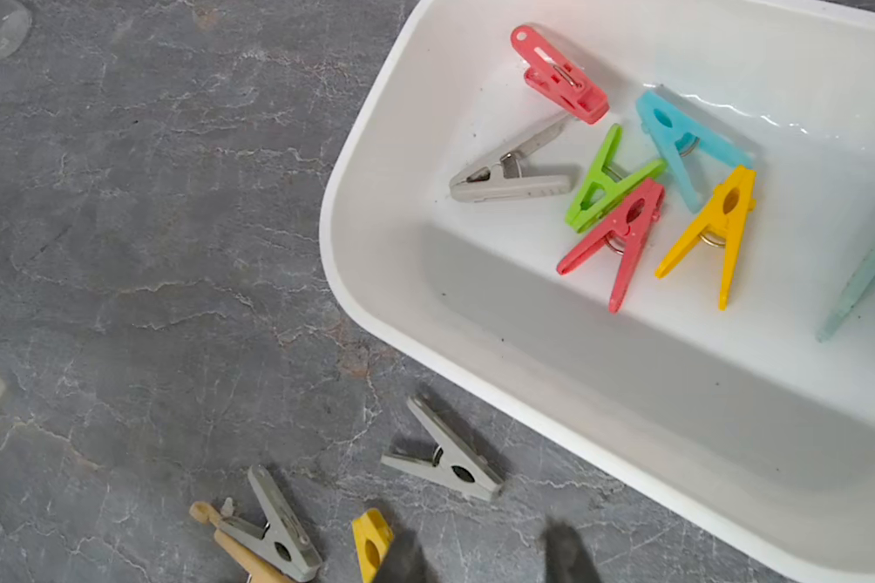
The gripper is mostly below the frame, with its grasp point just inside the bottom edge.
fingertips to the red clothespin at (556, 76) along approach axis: 208 mm.
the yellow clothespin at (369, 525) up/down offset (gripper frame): Down: 136 mm.
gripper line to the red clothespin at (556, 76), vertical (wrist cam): Up: 28 mm.
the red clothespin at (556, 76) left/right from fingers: Right: 36 mm.
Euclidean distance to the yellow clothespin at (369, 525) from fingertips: 185 mm.
